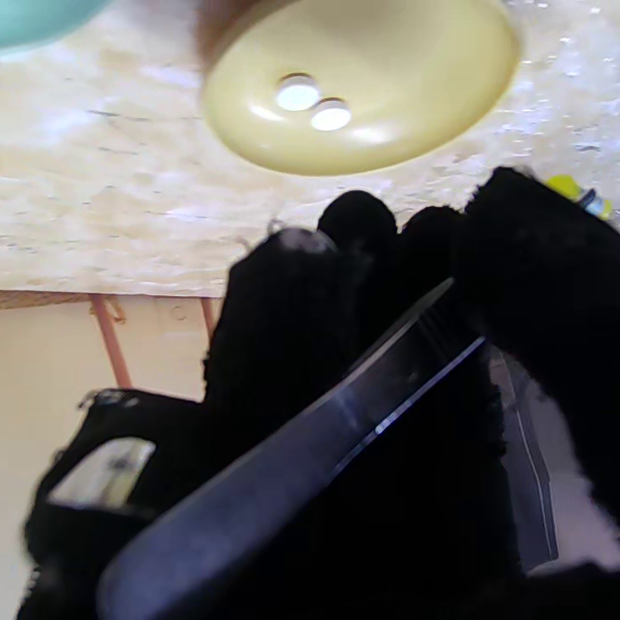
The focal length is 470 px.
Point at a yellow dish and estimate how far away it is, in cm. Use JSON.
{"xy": [411, 77], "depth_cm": 15.9}
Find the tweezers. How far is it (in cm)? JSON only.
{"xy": [297, 464], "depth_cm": 6.5}
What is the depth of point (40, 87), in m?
0.155
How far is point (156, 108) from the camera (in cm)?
17.5
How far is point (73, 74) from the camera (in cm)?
15.1
